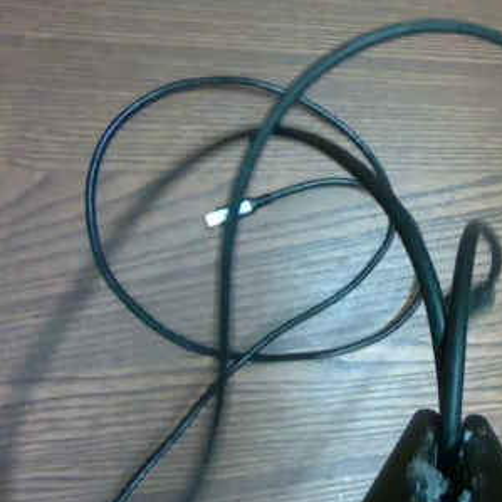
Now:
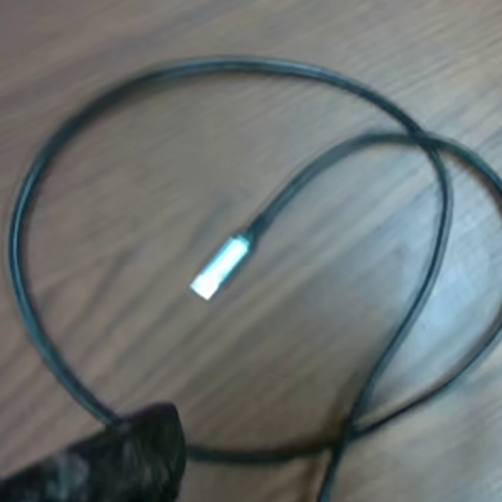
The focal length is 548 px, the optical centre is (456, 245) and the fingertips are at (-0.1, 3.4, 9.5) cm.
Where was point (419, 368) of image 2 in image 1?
[315, 337]
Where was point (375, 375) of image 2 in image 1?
[285, 327]
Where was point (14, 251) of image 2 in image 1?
[104, 138]
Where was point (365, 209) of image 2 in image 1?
[333, 222]
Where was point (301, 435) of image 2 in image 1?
[219, 343]
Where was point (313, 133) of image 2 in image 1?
[324, 162]
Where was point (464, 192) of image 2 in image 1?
[397, 243]
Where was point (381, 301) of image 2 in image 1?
[314, 284]
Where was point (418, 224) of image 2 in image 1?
[361, 248]
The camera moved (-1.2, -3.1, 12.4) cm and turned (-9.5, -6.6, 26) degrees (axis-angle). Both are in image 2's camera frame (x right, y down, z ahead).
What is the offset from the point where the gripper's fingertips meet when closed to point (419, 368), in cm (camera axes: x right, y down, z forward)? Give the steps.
Match in image 1: (315, 337)
Lens distortion: small
Without the rotation = (315, 337) rotated by (9.5, 6.6, -26) degrees = (413, 284)
Disparity in y = 284 - 368 = -84 px
Pixels from centre = 284 - 245 = 39 px
Depth = (focal length · move down - pixels from centre · move ahead) / disparity = (548 · (-3.1) - 39 · 12.4) / (-84) = (-1698.8 - 483.6) / (-84) = -2182.4 / (-84) = 26.0 cm
Right of the camera = (x - centre x) · depth / focal length = (419 - 456) · 26.0 / 548 = -1.8 cm
Down from the camera = (y - centre y) · depth / focal length = (368 - 245) · 26.0 / 548 = 5.8 cm
From the fingertips = (right, down, depth) - fingertips = (-1.8, 5.8, 26.0) - (-0.1, 3.4, 9.5) = (-1.7, 2.4, 16.5) cm
Between the fingers? no
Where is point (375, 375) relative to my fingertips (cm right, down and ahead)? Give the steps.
Match in image 1: (285, 327)
Lens distortion: small
Without the rotation = (285, 327) rotated by (9.5, 6.6, -26) degrees = (384, 287)
Disparity in y = 287 - 375 = -88 px
Pixels from centre = 287 - 245 = 42 px
Depth = (focal length · move down - pixels from centre · move ahead) / disparity = (548 · (-3.1) - 42 · 12.4) / (-88) = (-1698.8 - 520.8) / (-88) = -2219.6 / (-88) = 25.2 cm
Right of the camera = (x - centre x) · depth / focal length = (375 - 456) · 25.2 / 548 = -3.7 cm
Down from the camera = (y - centre y) · depth / focal length = (375 - 245) · 25.2 / 548 = 6.0 cm
From the fingertips = (right, down, depth) - fingertips = (-3.7, 6.0, 25.2) - (-0.1, 3.4, 9.5) = (-3.6, 2.6, 15.7) cm
Between the fingers? no
